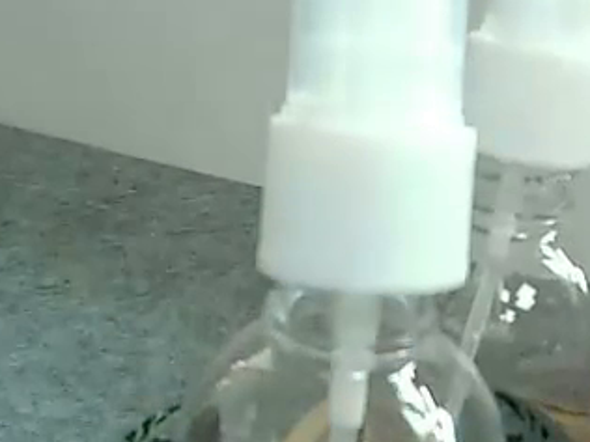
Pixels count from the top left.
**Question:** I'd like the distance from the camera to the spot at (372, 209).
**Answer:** 8.5 cm

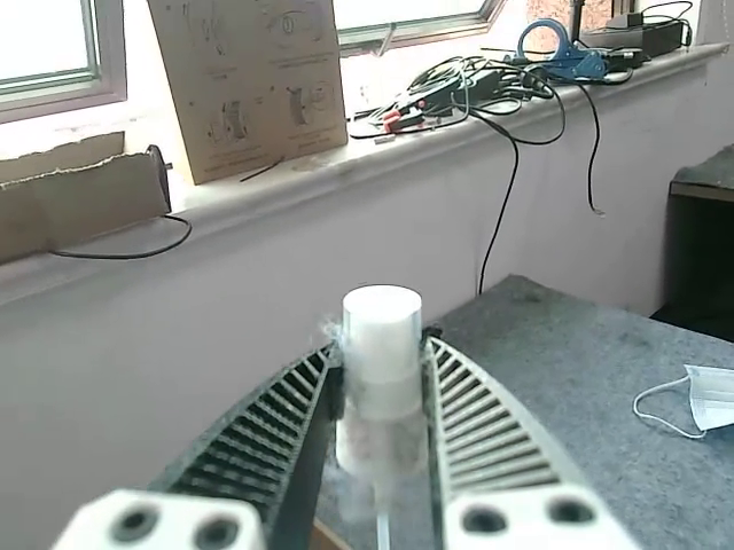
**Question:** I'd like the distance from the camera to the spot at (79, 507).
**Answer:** 46.6 cm

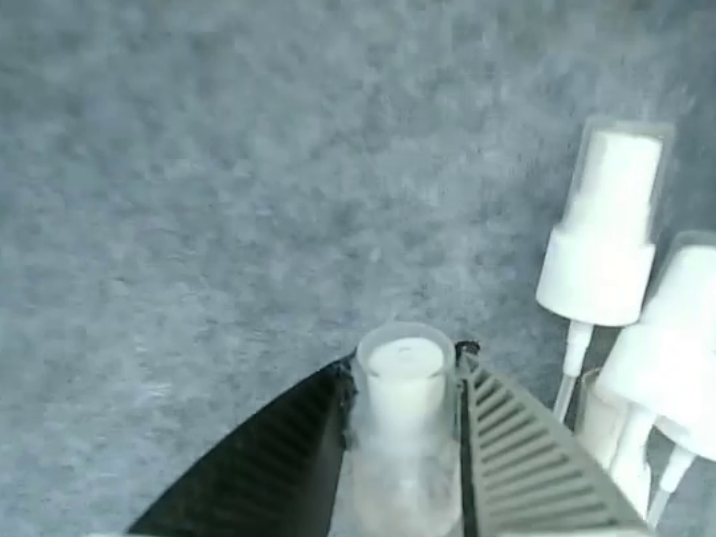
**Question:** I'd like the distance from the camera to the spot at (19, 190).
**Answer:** 15.1 cm

